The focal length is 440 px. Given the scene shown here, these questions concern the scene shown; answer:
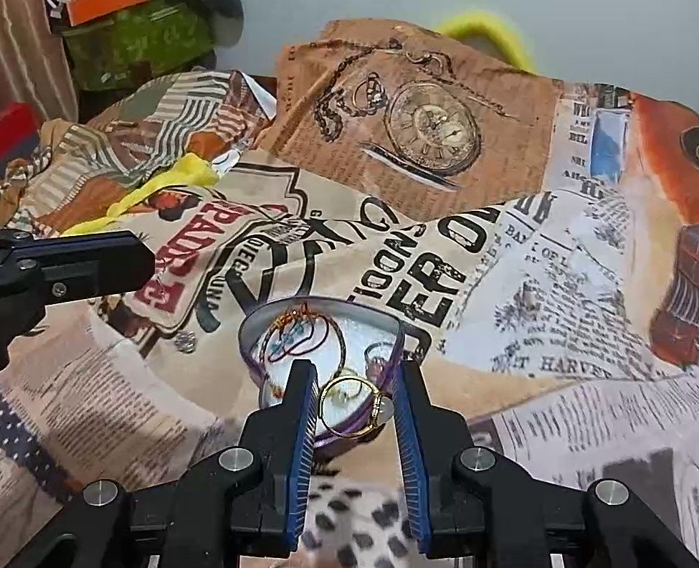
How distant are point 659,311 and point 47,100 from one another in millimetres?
1924

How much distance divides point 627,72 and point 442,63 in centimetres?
84.7

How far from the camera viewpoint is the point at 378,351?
26.0cm

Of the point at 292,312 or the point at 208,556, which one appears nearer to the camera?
the point at 208,556

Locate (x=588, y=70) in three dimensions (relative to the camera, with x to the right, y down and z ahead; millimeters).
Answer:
(701, -613, 1045)

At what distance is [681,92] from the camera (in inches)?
36.40

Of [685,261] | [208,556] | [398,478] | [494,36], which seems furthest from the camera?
[494,36]

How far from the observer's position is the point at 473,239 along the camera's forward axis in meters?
0.340

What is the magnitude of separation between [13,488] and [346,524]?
0.220m

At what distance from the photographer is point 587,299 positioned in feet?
1.029

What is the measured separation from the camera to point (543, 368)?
0.248 meters

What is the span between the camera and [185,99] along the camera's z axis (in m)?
0.931

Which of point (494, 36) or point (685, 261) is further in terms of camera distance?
point (494, 36)

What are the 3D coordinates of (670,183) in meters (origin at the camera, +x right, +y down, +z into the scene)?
(0.409, -0.123, 0.445)

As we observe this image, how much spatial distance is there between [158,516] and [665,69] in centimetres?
141.3

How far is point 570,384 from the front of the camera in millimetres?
228

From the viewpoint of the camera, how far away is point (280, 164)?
1.691 ft
